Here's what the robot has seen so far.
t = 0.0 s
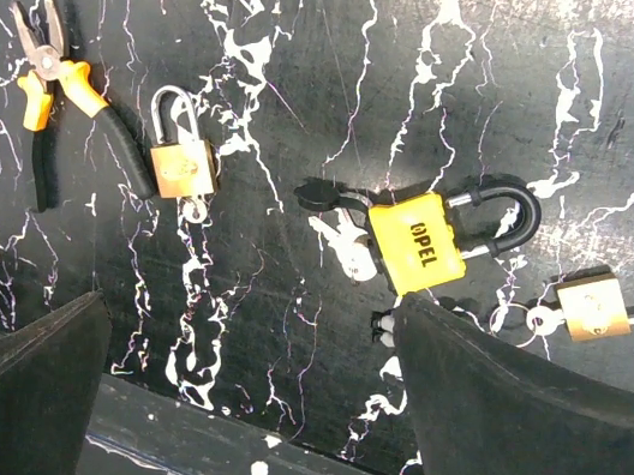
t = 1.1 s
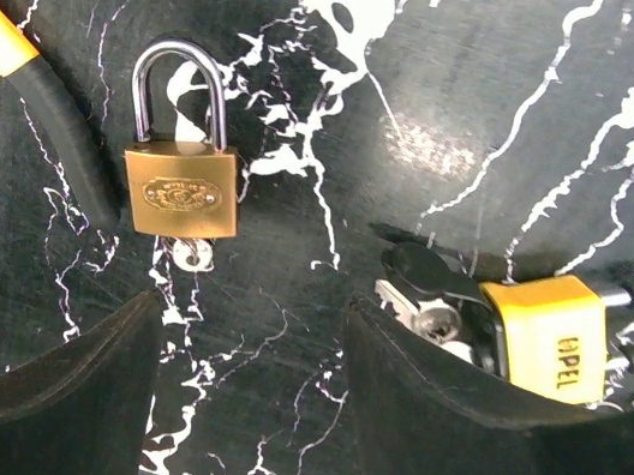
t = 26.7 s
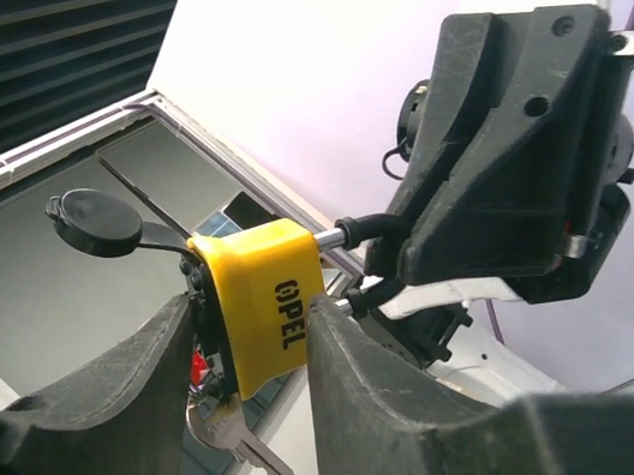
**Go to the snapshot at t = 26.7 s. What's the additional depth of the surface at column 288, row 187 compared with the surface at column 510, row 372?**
319 mm behind.

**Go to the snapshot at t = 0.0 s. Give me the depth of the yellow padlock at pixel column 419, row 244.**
The camera is 261 mm from the yellow padlock at pixel column 419, row 244.

